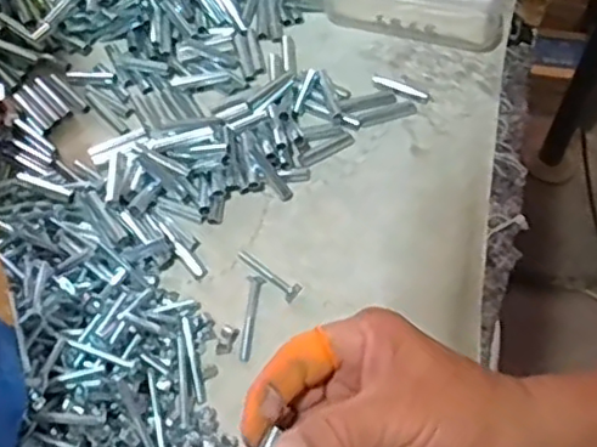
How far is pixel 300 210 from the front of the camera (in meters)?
0.525

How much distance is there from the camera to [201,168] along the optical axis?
527 millimetres

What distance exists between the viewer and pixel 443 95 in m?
0.566

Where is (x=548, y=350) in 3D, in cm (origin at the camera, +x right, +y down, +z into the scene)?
(40.3, 19.7, 120.2)

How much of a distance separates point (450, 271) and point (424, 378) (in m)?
0.146

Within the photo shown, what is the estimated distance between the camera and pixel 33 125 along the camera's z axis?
1.813 ft

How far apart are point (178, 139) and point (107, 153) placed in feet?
0.176

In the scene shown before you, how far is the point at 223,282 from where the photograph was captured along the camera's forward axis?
0.501 m

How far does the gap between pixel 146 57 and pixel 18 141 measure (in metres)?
0.121

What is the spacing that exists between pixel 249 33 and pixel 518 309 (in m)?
0.791

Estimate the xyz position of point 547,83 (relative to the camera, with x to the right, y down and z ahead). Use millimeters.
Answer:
(465, -265, 1316)

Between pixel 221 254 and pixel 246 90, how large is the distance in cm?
14.2

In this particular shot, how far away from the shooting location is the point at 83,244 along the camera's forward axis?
1.613ft

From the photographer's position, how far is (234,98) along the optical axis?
22.08 inches

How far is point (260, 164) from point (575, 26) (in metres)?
1.045

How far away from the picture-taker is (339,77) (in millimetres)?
579

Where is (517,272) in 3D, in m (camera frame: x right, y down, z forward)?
(0.360, 0.075, 1.210)

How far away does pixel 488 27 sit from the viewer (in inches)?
22.49
